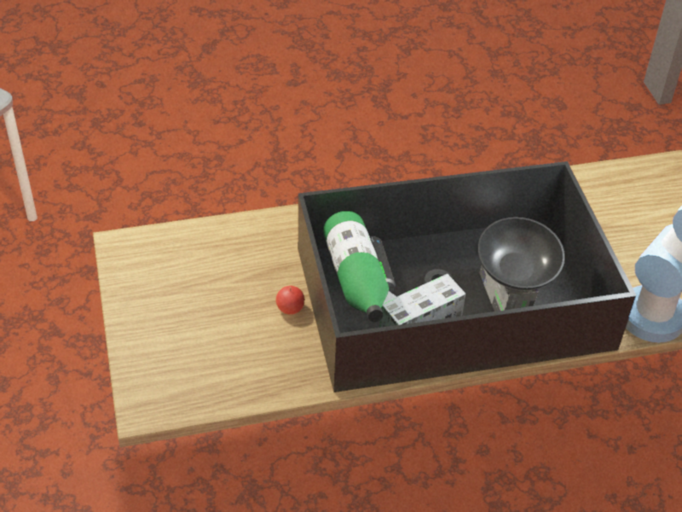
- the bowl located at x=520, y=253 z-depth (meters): 2.38
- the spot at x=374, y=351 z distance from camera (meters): 2.19
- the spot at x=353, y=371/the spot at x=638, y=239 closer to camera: spot at x=353, y=371
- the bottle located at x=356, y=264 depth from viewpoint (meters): 2.26
